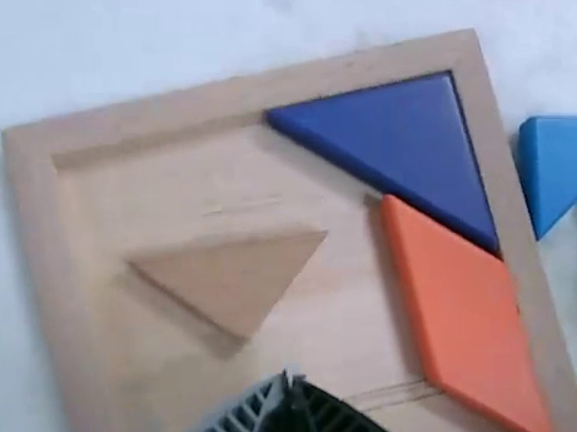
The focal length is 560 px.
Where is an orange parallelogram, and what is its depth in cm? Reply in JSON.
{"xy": [464, 317], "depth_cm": 14.0}
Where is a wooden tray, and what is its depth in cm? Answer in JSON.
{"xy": [40, 281], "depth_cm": 13.6}
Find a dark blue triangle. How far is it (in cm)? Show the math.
Location: (397, 135)
Opposite edges: (377, 189), (441, 71)
Size in the image = √((441 - 377)² + (189 - 71)²) = 134 px
Physical size ≈ 3.4 cm
Depth = focal length · physical size / size in the image = 560 · 3.4 / 134 = 14.2 cm
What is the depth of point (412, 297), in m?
0.140
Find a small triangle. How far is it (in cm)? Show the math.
Location: (234, 273)
Opposite edges: (226, 236), (239, 338)
Size in the image = √((239 - 226)² + (338 - 236)²) = 103 px
Physical size ≈ 2.6 cm
Depth = focal length · physical size / size in the image = 560 · 2.6 / 103 = 14.1 cm
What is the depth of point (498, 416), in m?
0.140
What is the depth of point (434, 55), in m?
0.145
